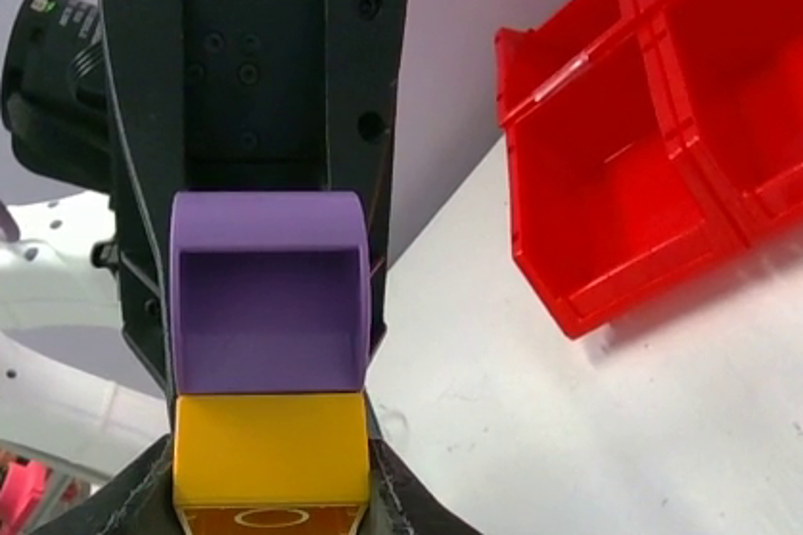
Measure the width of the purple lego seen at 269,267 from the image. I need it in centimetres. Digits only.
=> 3.4
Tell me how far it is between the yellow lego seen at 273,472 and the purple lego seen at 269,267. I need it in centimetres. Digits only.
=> 3.5
